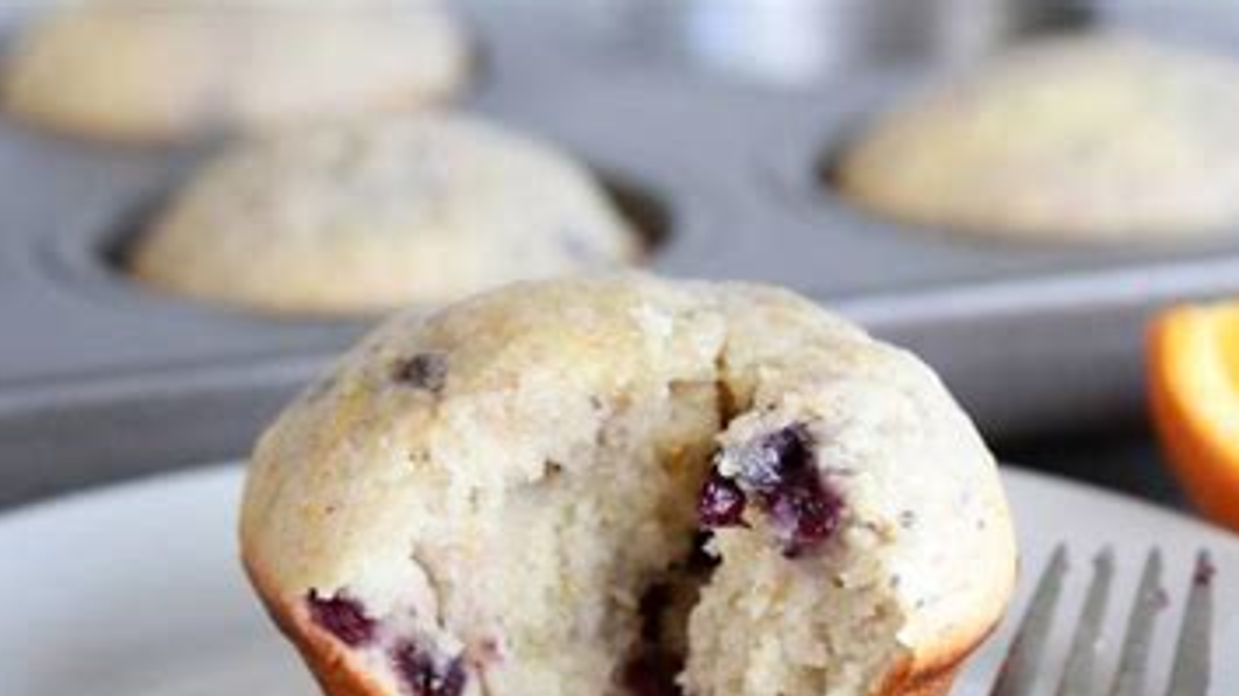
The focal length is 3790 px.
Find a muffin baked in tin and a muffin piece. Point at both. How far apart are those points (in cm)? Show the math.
Muffin baked in tin: at (379, 218), depth ≈ 49.6 cm
Muffin piece: at (642, 536), depth ≈ 37.8 cm
Difference across the image ≈ 5.7 cm
Depth difference = 49.6 - 37.8 = 11.8 cm
Distance = sqrt(difference across the image^2 + depth difference^2) = sqrt(5.7^2 + 11.8^2) = 13.1 cm
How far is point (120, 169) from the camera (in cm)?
54.9
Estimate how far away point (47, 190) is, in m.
0.536
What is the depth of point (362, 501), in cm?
36.0
